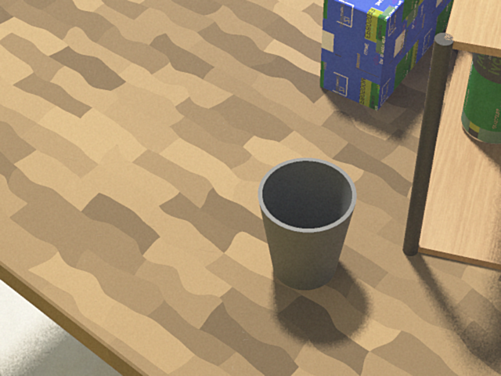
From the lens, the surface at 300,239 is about 28.8 inches away.
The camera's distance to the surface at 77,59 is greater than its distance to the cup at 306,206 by 6.7 inches.
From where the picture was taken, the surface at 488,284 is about 31.2 inches away.
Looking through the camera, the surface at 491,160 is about 34.1 inches away.
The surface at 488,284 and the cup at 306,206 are 5.9 inches apart.
